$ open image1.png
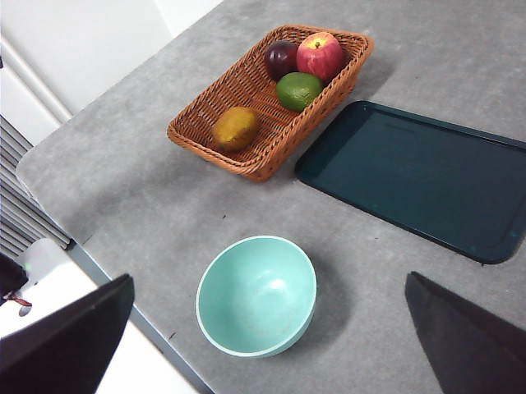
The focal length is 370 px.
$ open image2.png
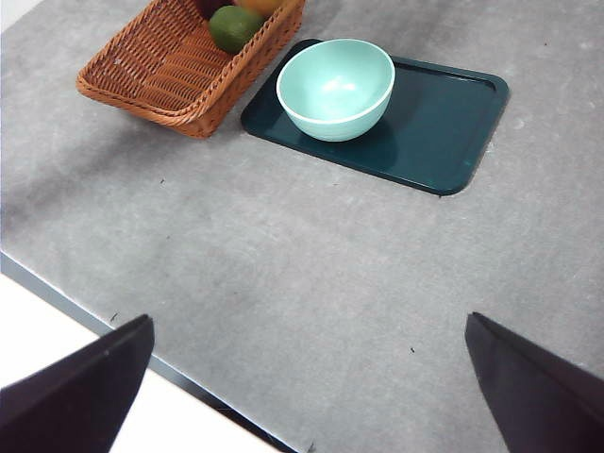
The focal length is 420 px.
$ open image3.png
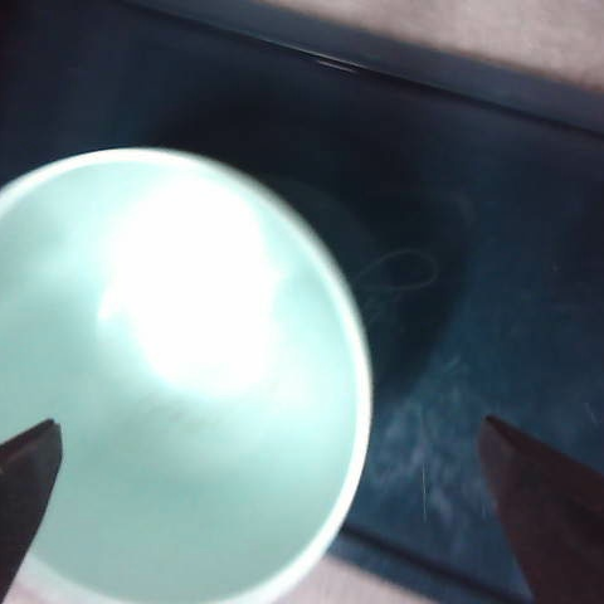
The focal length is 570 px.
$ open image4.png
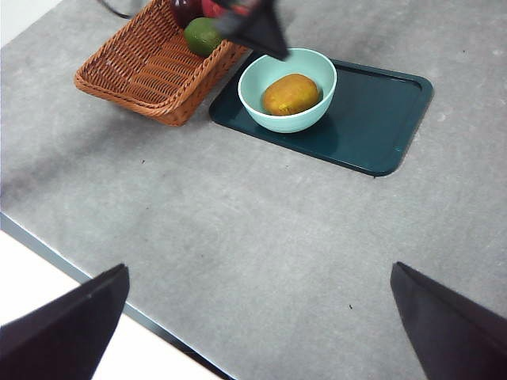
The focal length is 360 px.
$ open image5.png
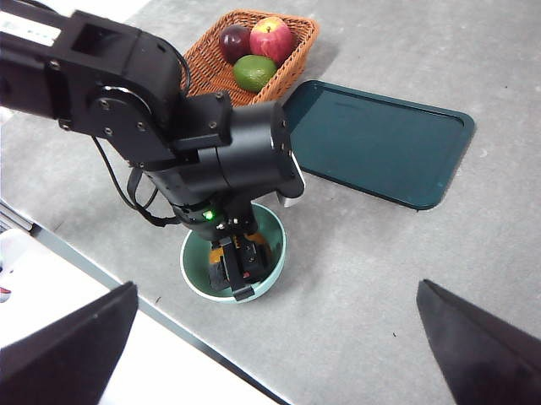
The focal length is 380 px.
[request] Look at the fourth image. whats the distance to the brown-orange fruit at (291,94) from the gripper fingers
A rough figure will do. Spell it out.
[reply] thirty-five centimetres
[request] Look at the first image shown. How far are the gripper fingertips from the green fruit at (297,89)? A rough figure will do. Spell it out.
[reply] forty-four centimetres
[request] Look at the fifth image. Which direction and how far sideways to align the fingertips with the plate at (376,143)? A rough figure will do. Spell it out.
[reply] fourteen centimetres right
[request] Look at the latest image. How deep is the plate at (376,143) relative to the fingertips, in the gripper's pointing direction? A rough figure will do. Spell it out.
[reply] forty-one centimetres
